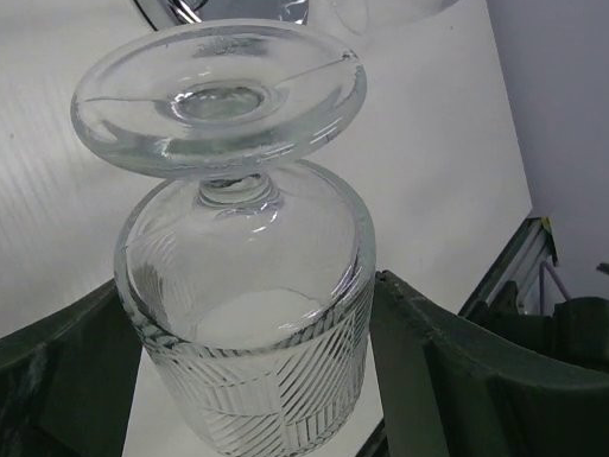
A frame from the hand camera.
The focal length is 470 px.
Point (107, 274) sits 8.9 inches from the camera.
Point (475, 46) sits 25.2 inches from the camera.
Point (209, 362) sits 4.2 inches from the camera.
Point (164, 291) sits 4.4 inches from the camera.
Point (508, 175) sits 27.4 inches from the camera.
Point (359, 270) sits 4.6 inches from the camera.
